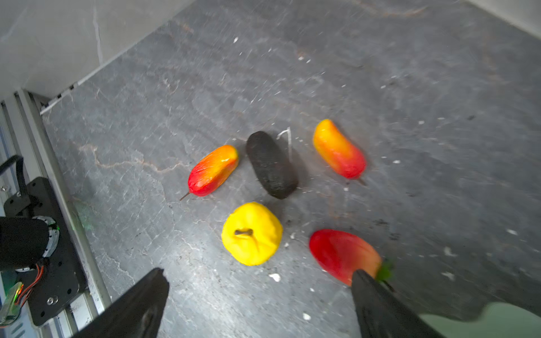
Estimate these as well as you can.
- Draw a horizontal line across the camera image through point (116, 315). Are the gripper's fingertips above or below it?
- Above
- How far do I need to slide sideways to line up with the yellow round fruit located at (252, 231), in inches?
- Left by 0.6 inches
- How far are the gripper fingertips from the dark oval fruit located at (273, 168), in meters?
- 0.143 meters
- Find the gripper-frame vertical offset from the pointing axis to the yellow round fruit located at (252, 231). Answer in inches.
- Down by 2.2 inches
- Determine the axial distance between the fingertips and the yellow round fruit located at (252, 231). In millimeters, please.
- 89 millimeters
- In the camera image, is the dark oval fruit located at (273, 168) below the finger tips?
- No
